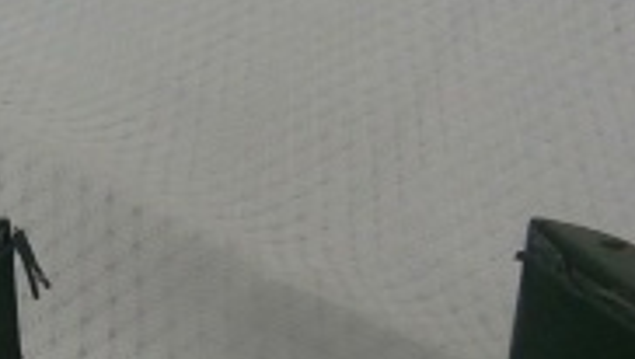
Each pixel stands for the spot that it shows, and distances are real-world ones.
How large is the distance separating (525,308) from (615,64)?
145 mm

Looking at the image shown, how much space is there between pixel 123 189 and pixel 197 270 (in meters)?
0.028

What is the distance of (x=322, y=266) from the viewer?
0.177 m

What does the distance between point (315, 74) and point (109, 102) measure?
0.190 ft

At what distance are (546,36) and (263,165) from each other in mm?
94

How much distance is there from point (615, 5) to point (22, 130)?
0.173 metres

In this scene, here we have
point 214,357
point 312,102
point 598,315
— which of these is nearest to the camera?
point 598,315

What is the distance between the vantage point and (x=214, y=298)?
0.168 m

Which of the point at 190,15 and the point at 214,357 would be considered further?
the point at 190,15

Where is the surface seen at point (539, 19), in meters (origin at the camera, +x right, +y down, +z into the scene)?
(0.063, -0.046, 0.235)

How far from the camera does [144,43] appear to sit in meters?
0.219

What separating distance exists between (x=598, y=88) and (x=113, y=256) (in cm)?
13.8

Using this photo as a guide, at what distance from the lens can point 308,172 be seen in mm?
195

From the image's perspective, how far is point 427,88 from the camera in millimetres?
217

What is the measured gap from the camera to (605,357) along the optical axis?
8.6 centimetres

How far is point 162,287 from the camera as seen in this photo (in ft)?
0.551

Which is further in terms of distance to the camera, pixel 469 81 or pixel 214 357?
pixel 469 81

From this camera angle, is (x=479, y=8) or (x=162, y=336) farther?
(x=479, y=8)

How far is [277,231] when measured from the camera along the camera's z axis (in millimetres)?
181

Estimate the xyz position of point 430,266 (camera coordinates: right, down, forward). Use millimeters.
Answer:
(26, 21, 182)

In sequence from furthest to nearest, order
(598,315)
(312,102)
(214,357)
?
(312,102) → (214,357) → (598,315)

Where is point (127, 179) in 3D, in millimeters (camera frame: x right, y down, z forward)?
(-47, 0, 183)

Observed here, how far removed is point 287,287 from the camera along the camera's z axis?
17.2 centimetres
